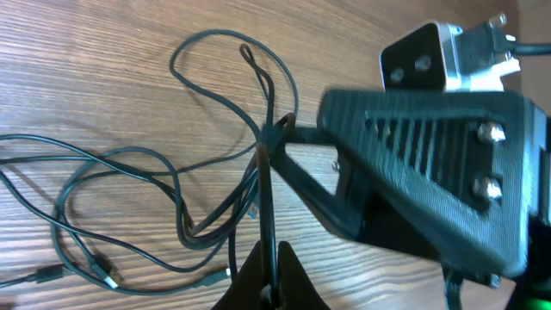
1. which one closer to camera, point <62, 160> or point <448, 154>?
1) point <448, 154>
2) point <62, 160>
1)
2. Checking: how far is point <129, 145> from point <442, 196>?
1) 24.4 centimetres
2) 15.4 centimetres
1)
3. How far is point <386, 231> from where the picture was taken?
1) 5.1 centimetres
2) 22.1 centimetres
3) 8.3 centimetres
4) 13.5 centimetres
4)
4. distance from camera to point <527, 209>?
1) 4.3 centimetres
2) 42.2 centimetres
3) 9.2 centimetres
4) 19.7 centimetres
3)
5. From where the camera is, is point <494, 225> the more distant one compared to point <129, 145>?
1) Yes
2) No
2)
6. If I drew a straight line from point <494, 225> to point <448, 154>, how long would it be?
1) 2.6 centimetres
2) 1.6 centimetres
1)
